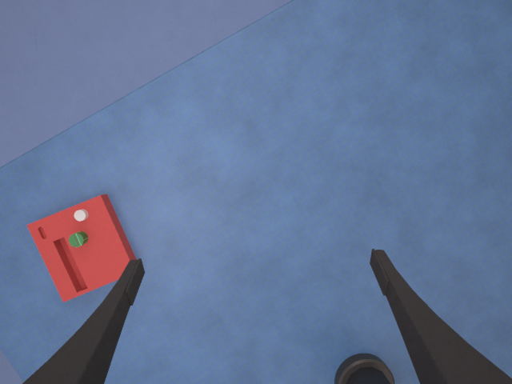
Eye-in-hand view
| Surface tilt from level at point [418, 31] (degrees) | 0° |
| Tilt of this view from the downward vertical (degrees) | 5° |
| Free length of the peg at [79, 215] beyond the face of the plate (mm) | 9 millimeters |
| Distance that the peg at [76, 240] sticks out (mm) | 15 millimeters |
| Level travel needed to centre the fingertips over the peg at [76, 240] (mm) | 229 millimeters |
